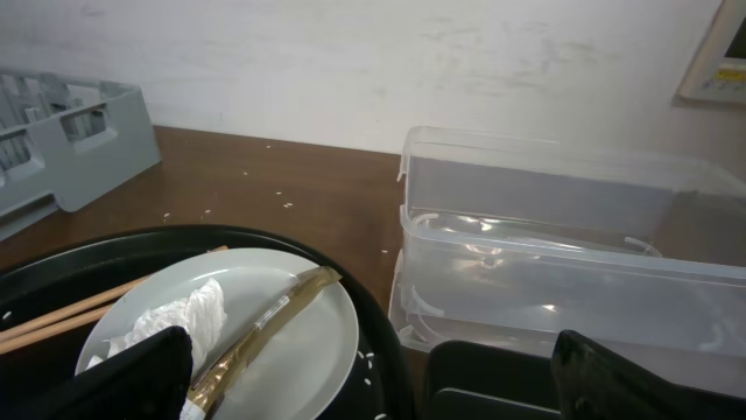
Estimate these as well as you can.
I need the approach-axis distance from the fingertips to the round tray at column 86, row 268. (Unit: inches)
Answer: 8.5
Could you work out how far sideways the hand must move to line up with the round tray at column 86, row 268 in inches? Count right as positive.
Answer: -10.3
